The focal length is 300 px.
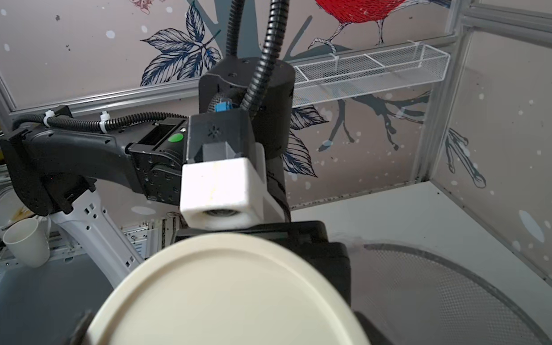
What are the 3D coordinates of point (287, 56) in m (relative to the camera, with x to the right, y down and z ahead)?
(0.022, -0.251, 0.699)

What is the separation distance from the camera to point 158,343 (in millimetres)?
78

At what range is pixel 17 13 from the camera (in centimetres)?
47.5

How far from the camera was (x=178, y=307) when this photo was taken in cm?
8.3

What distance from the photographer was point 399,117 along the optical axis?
2.914 ft

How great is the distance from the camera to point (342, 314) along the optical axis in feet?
0.264

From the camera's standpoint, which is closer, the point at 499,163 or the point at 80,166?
the point at 80,166

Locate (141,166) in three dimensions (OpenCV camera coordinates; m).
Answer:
(-0.134, -0.005, 0.279)

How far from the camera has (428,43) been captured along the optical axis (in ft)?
2.510

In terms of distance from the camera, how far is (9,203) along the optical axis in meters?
0.787

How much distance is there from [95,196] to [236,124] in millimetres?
369

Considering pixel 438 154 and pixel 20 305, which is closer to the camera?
pixel 20 305

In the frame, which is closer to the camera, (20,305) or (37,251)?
(20,305)

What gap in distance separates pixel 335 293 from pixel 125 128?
0.959ft

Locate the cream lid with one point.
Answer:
(227, 336)

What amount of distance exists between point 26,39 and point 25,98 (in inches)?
4.73

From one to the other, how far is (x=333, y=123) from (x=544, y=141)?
0.396 m

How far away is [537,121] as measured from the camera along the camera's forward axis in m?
0.701
